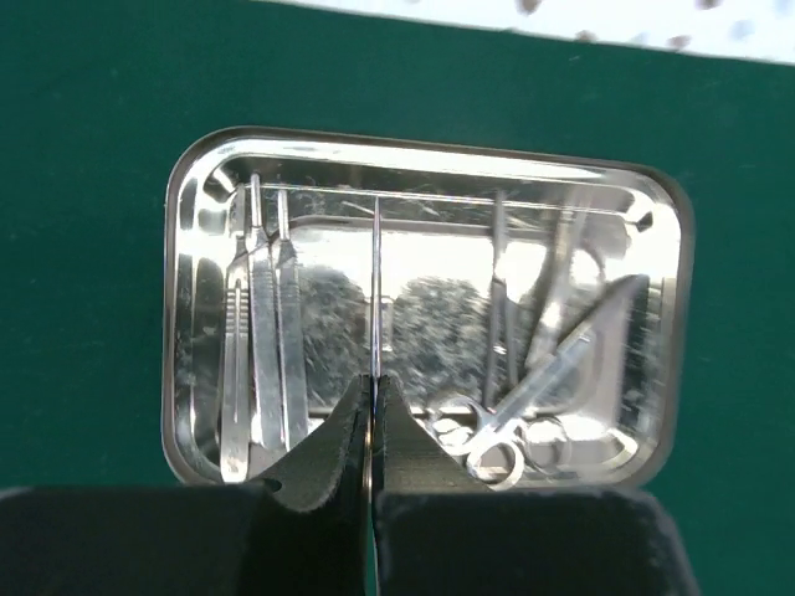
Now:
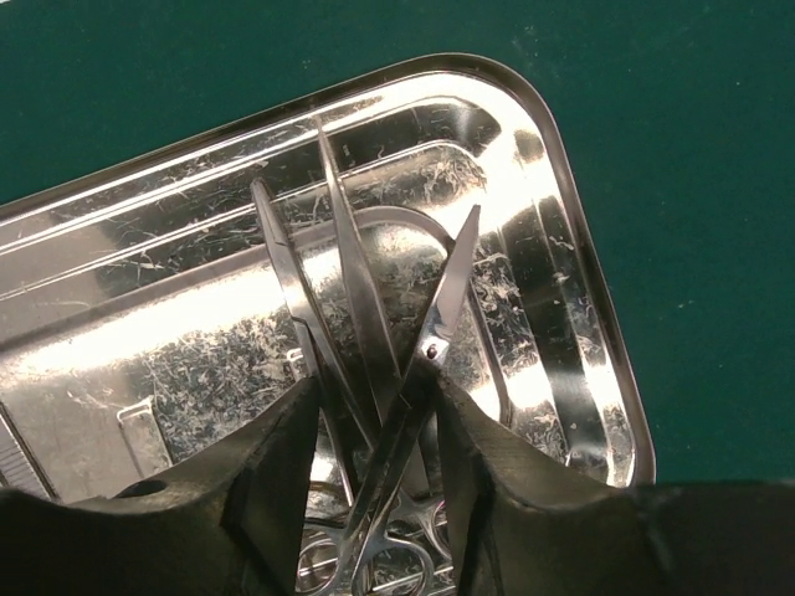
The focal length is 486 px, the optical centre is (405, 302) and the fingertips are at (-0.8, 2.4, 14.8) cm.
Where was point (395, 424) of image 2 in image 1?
[541, 364]
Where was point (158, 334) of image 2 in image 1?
[419, 255]
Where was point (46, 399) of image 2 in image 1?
[327, 266]
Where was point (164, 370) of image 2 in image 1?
[413, 279]
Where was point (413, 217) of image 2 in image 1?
[590, 249]
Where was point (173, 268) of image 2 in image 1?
[443, 218]
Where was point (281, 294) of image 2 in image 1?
[492, 262]
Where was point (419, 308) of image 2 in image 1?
[574, 304]
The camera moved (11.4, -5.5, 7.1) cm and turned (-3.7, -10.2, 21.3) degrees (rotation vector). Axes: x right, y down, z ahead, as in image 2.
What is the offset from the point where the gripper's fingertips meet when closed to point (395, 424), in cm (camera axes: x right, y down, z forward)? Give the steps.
Same point in image 1: (541, 364)
Lens distortion: small
Corrected for the turn = (541, 364) rotated by (3.7, 10.2, -21.3) degrees = (646, 262)
Disparity in x = 646 - 395 = 251 px
Pixels from centre = 646 - 405 = 241 px
Depth = (focal length * move right - pixels from centre * move ahead) / disparity = (486 * 11.4 - 241 * 7.1) / 251 = (5540.4 - 1711.1) / 251 = 3829.3 / 251 = 15.3 cm
Right of the camera = (x - centre x) * depth / focal length = (395 - 405) * 15.3 / 486 = -0.3 cm
Down from the camera = (y - centre y) * depth / focal length = (424 - 302) * 15.3 / 486 = 3.8 cm
Offset = (right, down, depth) - fingertips = (-0.3, 3.8, 15.3) - (-0.8, 2.4, 14.8) = (0.5, 1.4, 0.5) cm
Is that point where the fingertips would close? maybe
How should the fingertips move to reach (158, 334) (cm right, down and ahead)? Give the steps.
Same point in image 1: (419, 255)
Lens distortion: small
Corrected for the turn = (419, 255) rotated by (3.7, 10.2, -21.3) degrees = (481, 204)
Disparity in x = 481 - 158 = 323 px
Pixels from centre = 481 - 405 = 76 px
Depth = (focal length * move right - pixels from centre * move ahead) / disparity = (486 * 11.4 - 76 * 7.1) / 323 = (5540.4 - 539.6) / 323 = 5000.8 / 323 = 15.5 cm
Right of the camera = (x - centre x) * depth / focal length = (158 - 405) * 15.5 / 486 = -7.9 cm
Down from the camera = (y - centre y) * depth / focal length = (334 - 302) * 15.5 / 486 = 1.0 cm
Offset = (right, down, depth) - fingertips = (-7.9, 1.0, 15.5) - (-0.8, 2.4, 14.8) = (-7.1, -1.4, 0.7) cm
Is that point where the fingertips would close? no
